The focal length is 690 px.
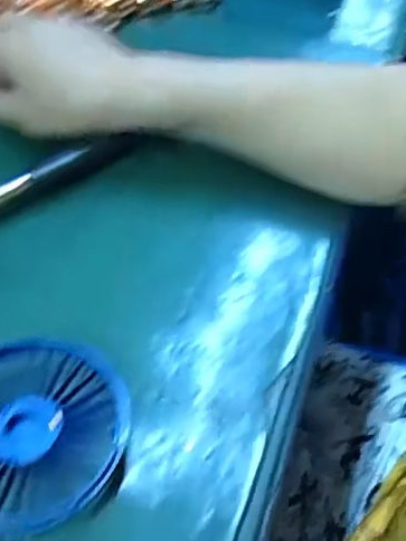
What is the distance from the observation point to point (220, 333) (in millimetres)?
351

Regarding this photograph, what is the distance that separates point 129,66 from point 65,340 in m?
0.160

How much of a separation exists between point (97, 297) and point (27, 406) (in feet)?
0.230

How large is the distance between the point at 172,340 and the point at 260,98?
0.482ft

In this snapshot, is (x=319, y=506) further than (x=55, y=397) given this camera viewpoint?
Yes

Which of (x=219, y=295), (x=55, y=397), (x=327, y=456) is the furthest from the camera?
(x=327, y=456)

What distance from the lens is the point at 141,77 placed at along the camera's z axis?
385 mm

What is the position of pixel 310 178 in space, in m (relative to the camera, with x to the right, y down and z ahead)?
(0.063, -0.055, 0.398)

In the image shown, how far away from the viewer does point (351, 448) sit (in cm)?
55.9

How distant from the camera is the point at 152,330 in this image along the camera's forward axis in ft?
1.175

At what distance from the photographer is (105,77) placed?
1.277 feet

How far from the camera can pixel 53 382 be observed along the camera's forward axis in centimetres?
32.9

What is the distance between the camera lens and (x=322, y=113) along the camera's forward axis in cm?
38.7

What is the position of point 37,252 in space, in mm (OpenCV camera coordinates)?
(-91, -11, 381)

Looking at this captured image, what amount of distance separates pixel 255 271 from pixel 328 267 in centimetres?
4.1

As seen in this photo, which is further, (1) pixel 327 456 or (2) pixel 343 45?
(1) pixel 327 456

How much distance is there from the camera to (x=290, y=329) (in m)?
0.357

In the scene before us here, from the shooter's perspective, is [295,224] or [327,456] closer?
[295,224]

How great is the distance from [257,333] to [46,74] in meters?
0.192

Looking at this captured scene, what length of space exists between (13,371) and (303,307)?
148 mm

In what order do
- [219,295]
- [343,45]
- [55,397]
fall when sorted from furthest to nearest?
[343,45] > [219,295] > [55,397]

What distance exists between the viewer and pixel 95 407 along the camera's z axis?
0.326 m

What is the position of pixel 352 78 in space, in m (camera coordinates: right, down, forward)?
(0.085, -0.109, 0.380)
